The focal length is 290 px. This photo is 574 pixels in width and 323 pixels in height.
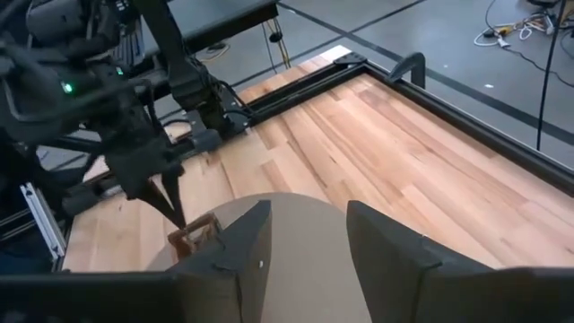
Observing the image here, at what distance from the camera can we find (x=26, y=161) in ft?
1.75

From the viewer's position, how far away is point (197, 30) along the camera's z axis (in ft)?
2.70

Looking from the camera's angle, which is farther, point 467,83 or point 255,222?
point 467,83

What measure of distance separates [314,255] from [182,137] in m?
0.44

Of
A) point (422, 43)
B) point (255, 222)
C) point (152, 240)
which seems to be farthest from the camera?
point (422, 43)

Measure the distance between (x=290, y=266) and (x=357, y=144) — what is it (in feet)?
0.83

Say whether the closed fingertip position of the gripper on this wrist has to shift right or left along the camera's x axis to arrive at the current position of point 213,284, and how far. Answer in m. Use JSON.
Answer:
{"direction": "left", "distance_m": 0.021}

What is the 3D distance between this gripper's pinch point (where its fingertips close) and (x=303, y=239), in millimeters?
327

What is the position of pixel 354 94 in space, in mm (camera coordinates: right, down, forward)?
(155, -152, 640)

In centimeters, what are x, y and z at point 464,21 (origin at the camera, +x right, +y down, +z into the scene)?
(154.0, -121.7, 245.6)

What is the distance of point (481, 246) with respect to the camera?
347 millimetres

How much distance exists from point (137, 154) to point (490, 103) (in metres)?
1.99

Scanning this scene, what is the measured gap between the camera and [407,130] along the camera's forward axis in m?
0.52

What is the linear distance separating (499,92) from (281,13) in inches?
122.08

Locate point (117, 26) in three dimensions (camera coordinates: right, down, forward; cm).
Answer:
(-18.3, -15.0, 31.5)

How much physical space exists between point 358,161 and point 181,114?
518 millimetres

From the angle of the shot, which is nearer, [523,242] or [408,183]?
[523,242]

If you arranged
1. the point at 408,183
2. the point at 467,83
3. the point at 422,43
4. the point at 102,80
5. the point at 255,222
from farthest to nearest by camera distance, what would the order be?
the point at 422,43
the point at 467,83
the point at 408,183
the point at 102,80
the point at 255,222

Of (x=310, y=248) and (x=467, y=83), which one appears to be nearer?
(x=310, y=248)

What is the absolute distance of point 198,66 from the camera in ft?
1.84

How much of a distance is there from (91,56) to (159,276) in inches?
12.97

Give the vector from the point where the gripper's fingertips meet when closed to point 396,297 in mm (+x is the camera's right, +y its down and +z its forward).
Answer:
(17, 14, -39)

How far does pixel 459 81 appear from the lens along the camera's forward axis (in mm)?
1924

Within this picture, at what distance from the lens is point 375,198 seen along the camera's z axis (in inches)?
17.20

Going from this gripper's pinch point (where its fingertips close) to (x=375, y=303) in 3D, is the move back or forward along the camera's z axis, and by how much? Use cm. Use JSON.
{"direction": "back", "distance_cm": 2.7}

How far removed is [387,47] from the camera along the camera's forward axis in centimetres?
252.5

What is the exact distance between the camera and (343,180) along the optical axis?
1.572 feet
